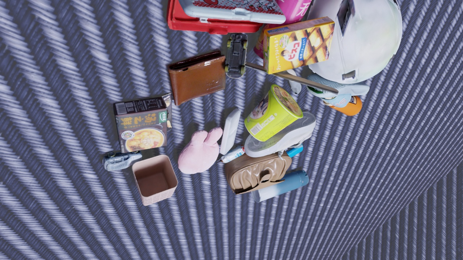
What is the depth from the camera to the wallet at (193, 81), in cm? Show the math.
Opposite edges: (170, 84), (224, 66)
Real span across the line of sight ≈ 12.2 cm
Apparent span = √((224 − 170)² + (84 − 66)²) = 57 px
Focal length ≈ 330 px
Depth = focal length × real span ÷ apparent span = 330 × 12.2 ÷ 57 = 70.6 cm
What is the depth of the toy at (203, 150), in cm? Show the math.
Opposite edges: (218, 126), (186, 174)
Real span across the line of sight ≈ 14.7 cm
Apparent span = √((218 − 186)² + (174 − 126)²) = 58 px
Depth = focal length × real span ÷ apparent span = 330 × 14.7 ÷ 58 = 83.6 cm
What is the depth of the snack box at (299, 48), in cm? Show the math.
Opposite edges: (263, 52), (332, 36)
Real span across the line of sight ≈ 14.2 cm
Apparent span = √((332 − 263)² + (52 − 36)²) = 71 px
Depth = focal length × real span ÷ apparent span = 330 × 14.2 ÷ 71 = 66.0 cm
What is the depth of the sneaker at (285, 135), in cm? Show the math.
Opposite edges: (244, 152), (316, 121)
Real span across the line of sight ≈ 22.4 cm
Apparent span = √((316 − 244)² + (152 − 121)²) = 78 px
Depth = focal length × real span ÷ apparent span = 330 × 22.4 ÷ 78 = 94.8 cm
